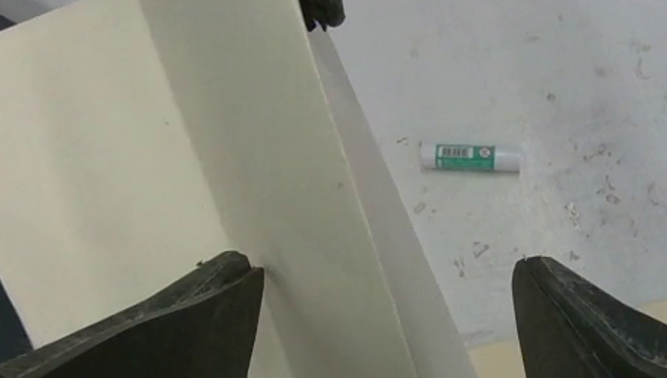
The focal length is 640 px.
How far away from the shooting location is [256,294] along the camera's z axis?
0.487 feet

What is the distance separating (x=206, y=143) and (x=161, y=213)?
2.3 centimetres

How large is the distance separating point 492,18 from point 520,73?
6.0 cm

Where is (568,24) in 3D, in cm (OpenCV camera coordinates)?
(20.5, -14.4, 53.5)

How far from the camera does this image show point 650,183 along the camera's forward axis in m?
0.479

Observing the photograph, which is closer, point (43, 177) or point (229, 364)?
point (229, 364)

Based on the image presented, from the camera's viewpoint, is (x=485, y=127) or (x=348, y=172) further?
(x=485, y=127)

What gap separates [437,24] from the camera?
56.6cm

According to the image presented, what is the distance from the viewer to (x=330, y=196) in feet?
0.414

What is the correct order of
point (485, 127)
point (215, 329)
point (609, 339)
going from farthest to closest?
1. point (485, 127)
2. point (215, 329)
3. point (609, 339)

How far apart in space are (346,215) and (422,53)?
18.16 inches

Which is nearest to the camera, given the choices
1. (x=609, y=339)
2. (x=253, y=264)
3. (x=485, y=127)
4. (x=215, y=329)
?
(x=609, y=339)

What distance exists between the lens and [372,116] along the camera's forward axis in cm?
55.5

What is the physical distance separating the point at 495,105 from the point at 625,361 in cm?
47.0

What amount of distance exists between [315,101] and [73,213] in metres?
0.082

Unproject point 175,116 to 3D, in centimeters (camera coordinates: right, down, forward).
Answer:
(-4.0, -1.9, 16.8)

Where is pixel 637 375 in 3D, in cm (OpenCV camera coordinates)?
(3.8, 2.3, 7.5)

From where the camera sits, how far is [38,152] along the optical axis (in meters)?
0.172

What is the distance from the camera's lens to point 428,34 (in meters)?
0.566

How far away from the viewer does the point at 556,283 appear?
11.5 cm

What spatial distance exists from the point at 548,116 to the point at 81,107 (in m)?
0.425

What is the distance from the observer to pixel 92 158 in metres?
0.171
